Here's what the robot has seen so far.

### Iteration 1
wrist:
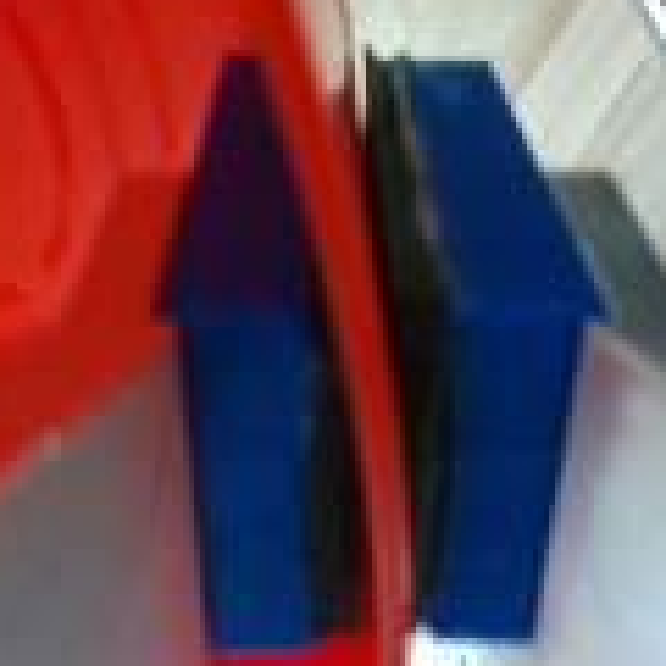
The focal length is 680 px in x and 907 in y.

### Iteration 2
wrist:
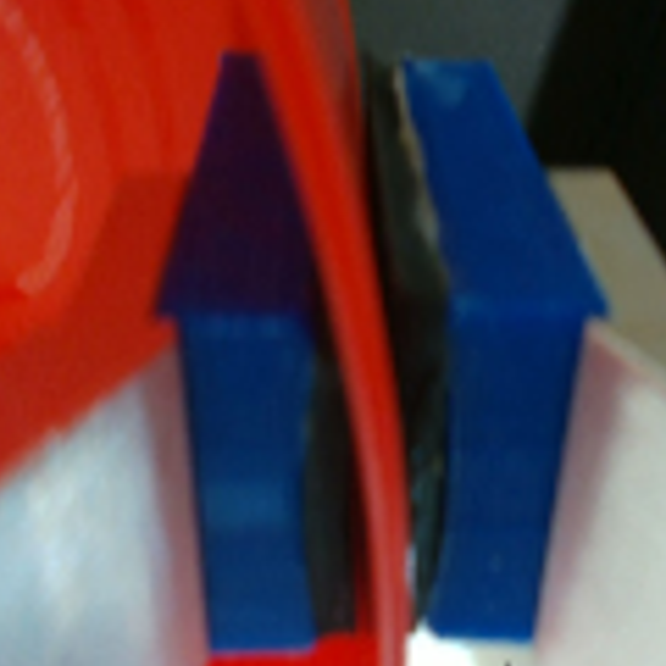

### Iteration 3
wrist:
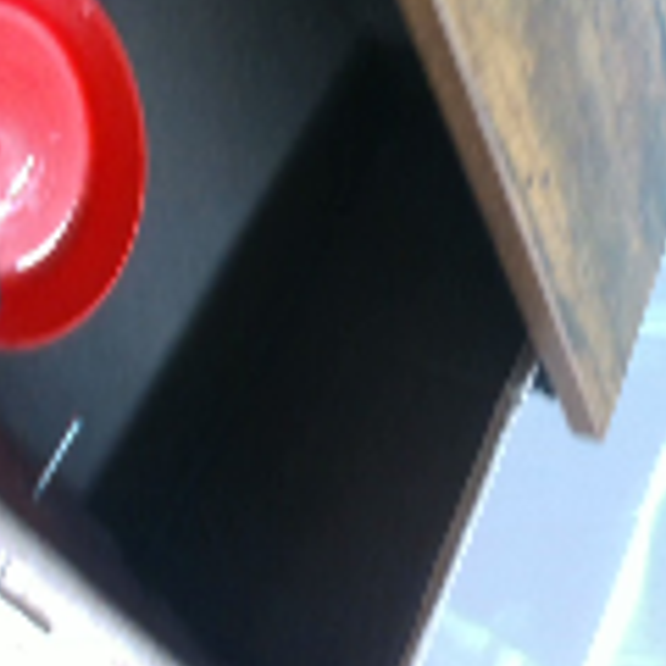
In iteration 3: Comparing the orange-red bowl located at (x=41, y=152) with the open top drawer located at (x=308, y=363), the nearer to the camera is the orange-red bowl.
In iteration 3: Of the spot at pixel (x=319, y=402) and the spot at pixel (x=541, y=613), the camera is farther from the spot at pixel (x=541, y=613).
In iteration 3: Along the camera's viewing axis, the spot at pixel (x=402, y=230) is 417 millimetres out.
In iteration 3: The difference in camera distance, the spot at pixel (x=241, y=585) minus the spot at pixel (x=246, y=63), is -87 millimetres.
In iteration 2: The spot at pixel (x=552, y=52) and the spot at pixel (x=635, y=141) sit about 57 millimetres from each other.
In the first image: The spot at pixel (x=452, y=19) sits 620 millimetres from the camera.
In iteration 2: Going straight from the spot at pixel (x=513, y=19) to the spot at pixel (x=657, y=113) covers 84 millimetres.
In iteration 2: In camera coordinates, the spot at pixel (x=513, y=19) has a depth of 376 millimetres.
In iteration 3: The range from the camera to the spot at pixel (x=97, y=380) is 387 millimetres.
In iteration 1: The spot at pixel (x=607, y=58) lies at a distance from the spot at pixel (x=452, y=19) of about 145 millimetres.
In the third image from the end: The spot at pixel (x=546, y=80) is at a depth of 628 millimetres.
